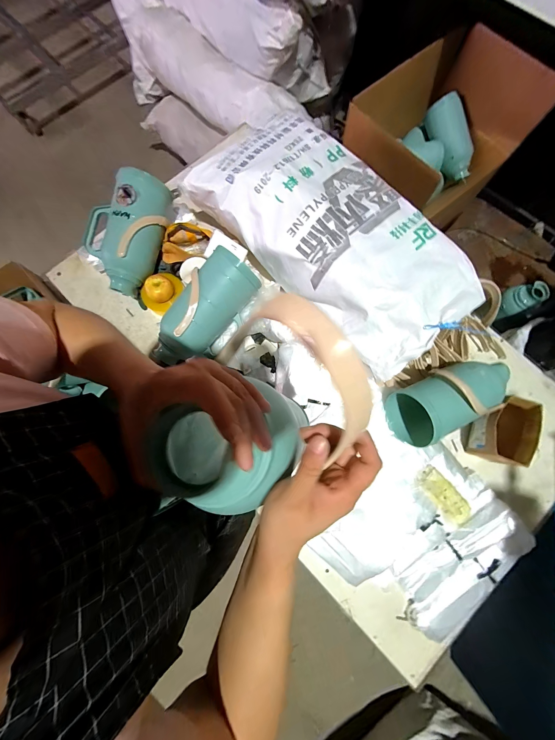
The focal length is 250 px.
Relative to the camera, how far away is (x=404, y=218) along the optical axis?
671 millimetres

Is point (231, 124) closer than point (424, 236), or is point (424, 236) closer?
point (424, 236)

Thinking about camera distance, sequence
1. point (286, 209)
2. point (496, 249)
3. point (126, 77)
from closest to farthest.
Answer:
point (286, 209) → point (496, 249) → point (126, 77)

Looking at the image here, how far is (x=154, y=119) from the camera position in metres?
1.556

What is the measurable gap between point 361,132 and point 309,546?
155.2cm

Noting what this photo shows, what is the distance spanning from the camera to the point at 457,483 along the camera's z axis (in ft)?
2.380

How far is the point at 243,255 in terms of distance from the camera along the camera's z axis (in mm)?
858

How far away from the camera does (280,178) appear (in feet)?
2.239

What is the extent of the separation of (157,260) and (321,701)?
2.131 m

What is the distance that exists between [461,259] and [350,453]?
2.277 feet

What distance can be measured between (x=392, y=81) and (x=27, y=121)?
231.5 cm

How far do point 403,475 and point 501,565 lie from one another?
38.1cm

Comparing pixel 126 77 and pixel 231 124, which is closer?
pixel 231 124

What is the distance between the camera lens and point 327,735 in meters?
1.198

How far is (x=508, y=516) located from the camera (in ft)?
2.339

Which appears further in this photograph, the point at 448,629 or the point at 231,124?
the point at 231,124

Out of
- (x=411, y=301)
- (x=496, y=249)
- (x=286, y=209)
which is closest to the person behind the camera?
(x=411, y=301)

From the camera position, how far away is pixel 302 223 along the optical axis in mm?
675

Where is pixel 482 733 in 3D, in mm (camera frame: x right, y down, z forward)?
(896, 1594, 1116)

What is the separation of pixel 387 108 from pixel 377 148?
13.48 inches

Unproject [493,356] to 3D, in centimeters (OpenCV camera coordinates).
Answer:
(72.3, -4.4, 85.4)

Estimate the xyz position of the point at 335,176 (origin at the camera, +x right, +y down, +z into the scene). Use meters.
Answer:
(0.158, -0.525, 0.692)

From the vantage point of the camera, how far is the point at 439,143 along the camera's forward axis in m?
1.134
